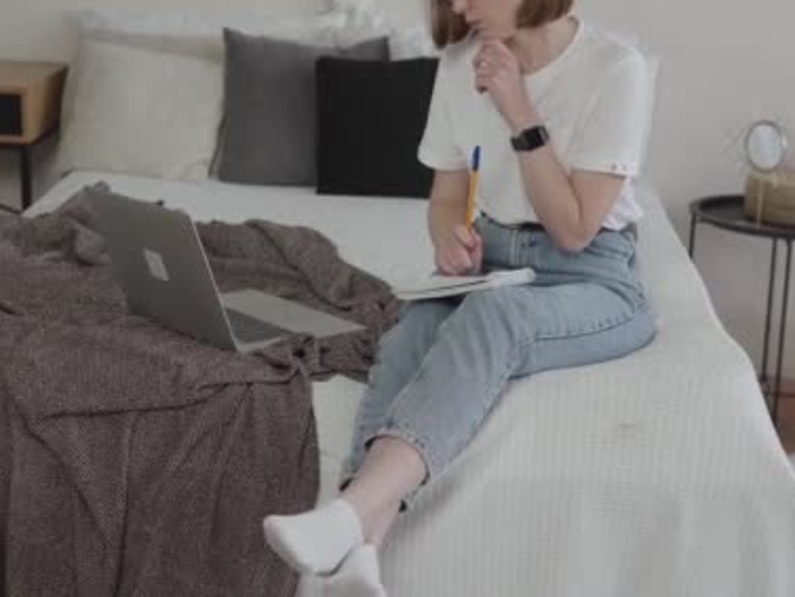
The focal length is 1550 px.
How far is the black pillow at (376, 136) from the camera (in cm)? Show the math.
Edge pixels: (376, 61), (376, 196)
Real size ≈ 31.5 cm
Size in the image = 196 - 61 = 135 px
Depth = focal length * real size / size in the image = 1550 * 31.5 / 135 = 361.7 cm
